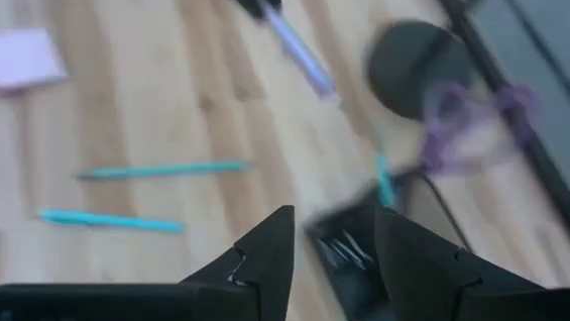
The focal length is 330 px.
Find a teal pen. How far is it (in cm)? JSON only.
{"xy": [58, 216], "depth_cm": 32.1}
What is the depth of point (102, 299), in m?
0.035
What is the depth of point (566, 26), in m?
1.886
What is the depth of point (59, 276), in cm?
30.7
